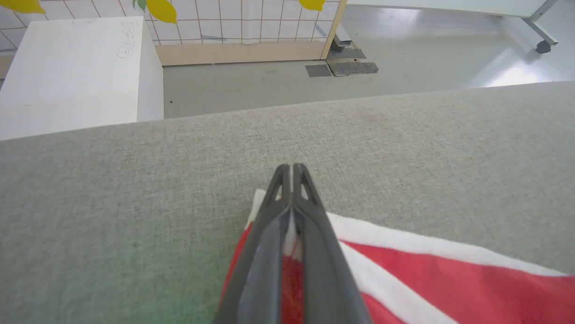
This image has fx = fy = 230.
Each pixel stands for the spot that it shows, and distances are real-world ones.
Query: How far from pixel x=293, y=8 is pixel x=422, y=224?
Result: approximately 58.2cm
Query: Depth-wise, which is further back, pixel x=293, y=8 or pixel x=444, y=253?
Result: pixel x=293, y=8
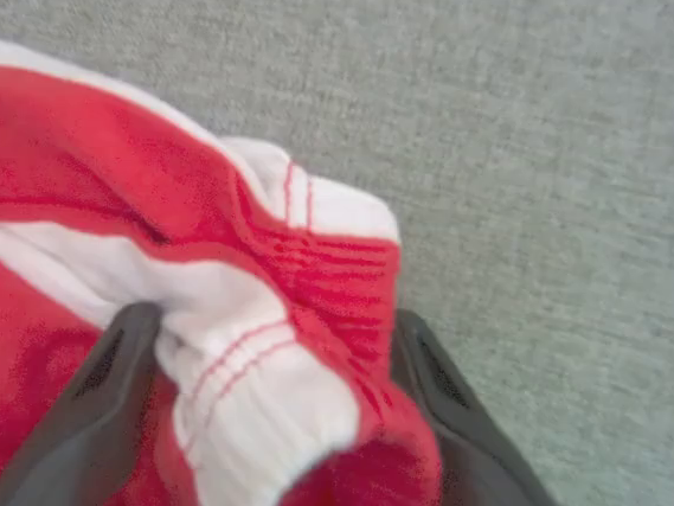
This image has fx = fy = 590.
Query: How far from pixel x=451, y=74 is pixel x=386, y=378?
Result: approximately 5.4cm
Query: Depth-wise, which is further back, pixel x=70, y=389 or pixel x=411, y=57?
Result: pixel x=411, y=57
